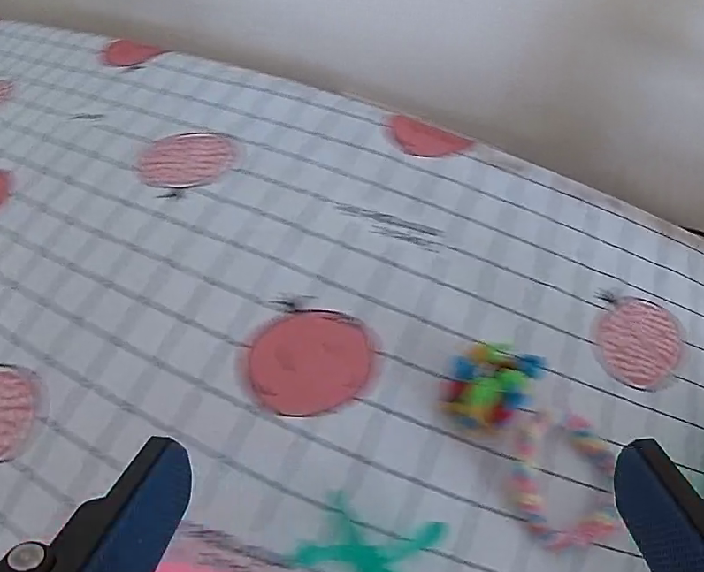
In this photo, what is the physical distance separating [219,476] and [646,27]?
41.2cm

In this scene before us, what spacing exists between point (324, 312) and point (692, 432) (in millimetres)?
229

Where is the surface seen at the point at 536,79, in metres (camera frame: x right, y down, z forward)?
(0.150, -0.172, 0.408)

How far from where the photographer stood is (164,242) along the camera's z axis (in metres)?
0.322

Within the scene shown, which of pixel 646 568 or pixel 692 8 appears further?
pixel 692 8

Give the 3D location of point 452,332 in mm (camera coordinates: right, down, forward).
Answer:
(56, 26, 297)

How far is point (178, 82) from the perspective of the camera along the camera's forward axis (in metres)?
0.423

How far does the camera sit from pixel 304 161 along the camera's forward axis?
0.371 m

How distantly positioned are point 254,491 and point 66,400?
11.2 cm

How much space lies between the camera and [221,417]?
259mm

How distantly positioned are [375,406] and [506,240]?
0.146 meters

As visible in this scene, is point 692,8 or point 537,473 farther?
point 692,8

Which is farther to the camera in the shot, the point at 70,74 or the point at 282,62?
the point at 282,62

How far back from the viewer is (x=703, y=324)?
31.3cm

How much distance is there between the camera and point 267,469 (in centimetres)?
24.6

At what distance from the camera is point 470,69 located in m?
0.429

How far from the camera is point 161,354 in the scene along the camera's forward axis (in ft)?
0.909
